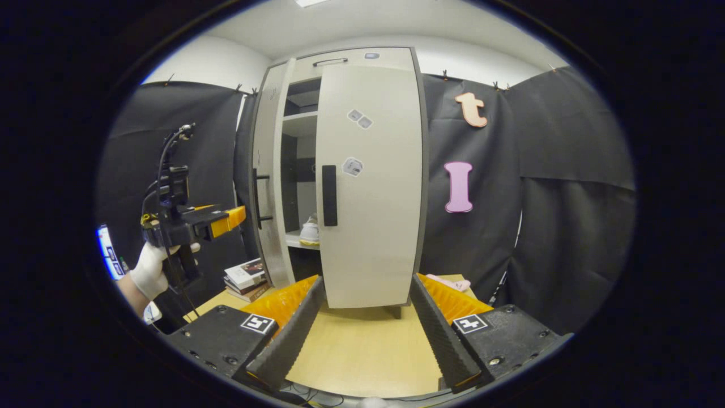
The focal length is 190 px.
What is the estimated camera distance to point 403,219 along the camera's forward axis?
1.454 ft

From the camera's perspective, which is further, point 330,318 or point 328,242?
point 330,318

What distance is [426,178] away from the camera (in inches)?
16.75

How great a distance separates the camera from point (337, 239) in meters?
0.444

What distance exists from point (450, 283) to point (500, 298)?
2.463 ft

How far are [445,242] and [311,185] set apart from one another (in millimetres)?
802

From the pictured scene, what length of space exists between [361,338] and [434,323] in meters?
0.558

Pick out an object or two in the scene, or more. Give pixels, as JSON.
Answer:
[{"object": "pale shoe cabinet", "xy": [340, 62]}, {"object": "table", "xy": [362, 351]}]

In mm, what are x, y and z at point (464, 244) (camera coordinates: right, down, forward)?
(593, 240, 935)

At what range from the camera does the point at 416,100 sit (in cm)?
37.6

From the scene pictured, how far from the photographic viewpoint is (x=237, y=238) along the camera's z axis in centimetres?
112.8

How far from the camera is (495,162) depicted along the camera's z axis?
0.808m

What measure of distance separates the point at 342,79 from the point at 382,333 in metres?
0.882

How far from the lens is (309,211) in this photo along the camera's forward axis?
804mm

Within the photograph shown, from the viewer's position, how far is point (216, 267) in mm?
897

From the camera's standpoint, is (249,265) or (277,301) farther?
(249,265)

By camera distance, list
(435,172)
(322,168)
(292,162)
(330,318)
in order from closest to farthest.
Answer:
(322,168) → (330,318) → (292,162) → (435,172)

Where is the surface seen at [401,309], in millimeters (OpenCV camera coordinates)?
(151, 454, 610)
